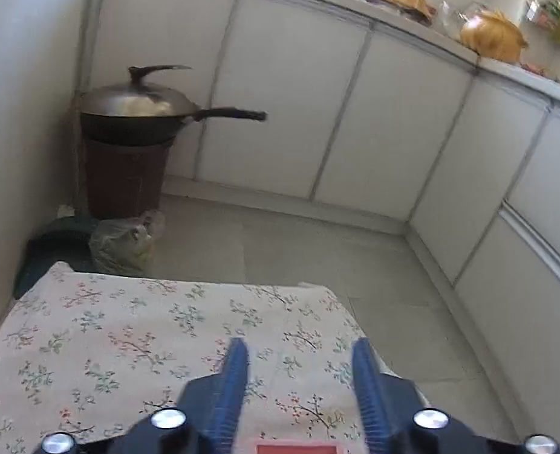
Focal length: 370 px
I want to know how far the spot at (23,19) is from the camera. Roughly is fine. 0.50 metres
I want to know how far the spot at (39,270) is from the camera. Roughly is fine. 0.76 metres
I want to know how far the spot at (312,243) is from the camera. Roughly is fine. 1.25 metres
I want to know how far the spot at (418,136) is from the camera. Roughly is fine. 1.20 metres
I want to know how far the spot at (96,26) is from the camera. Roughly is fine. 0.88 metres
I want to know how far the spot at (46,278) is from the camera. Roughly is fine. 0.48 metres
